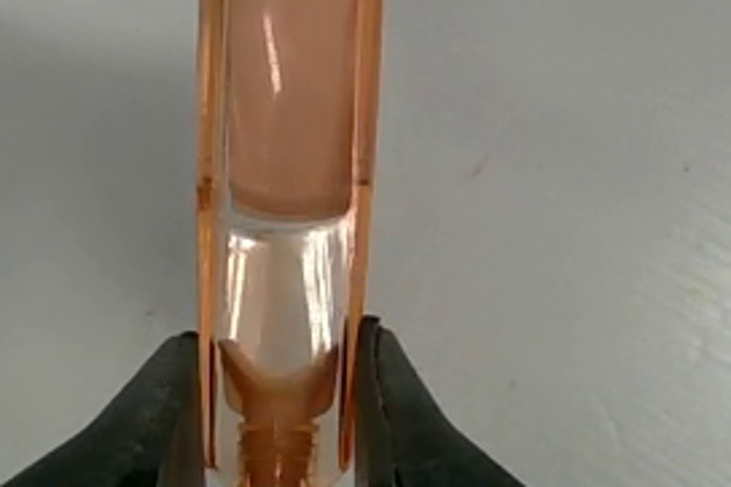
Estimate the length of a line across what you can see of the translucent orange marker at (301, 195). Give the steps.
Actual size ≈ 2.4 cm
Edge pixels: (197, 192), (369, 198)
Size in pixels = √((369 − 197)² + (198 − 192)²) = 172 px
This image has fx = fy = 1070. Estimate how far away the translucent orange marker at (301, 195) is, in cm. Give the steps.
Distance = focal length × actual size / size in pixels = 1070 × 2.4 / 172 = 14.9 cm
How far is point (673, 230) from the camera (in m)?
0.23
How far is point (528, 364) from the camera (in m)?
0.23
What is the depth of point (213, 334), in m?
0.15
